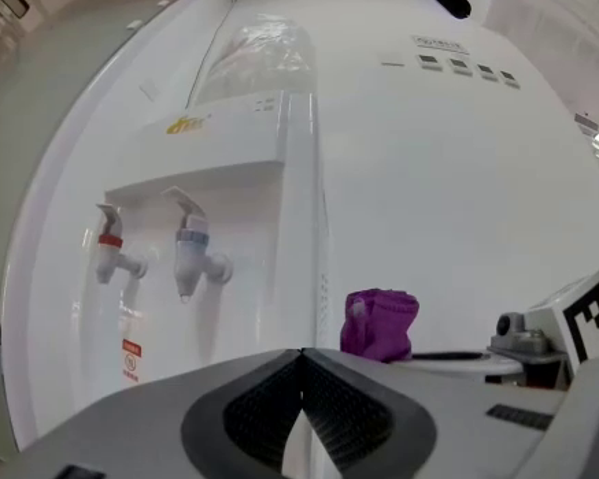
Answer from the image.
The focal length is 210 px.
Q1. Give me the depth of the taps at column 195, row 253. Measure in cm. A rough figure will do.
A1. 14

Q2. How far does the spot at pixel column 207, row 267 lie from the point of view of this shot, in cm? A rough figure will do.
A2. 17

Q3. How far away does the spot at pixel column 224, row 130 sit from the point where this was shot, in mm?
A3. 193

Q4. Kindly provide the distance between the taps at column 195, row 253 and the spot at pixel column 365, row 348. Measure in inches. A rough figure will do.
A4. 6

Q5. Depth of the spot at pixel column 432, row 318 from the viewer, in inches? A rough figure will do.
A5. 15

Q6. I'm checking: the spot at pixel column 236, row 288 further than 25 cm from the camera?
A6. no

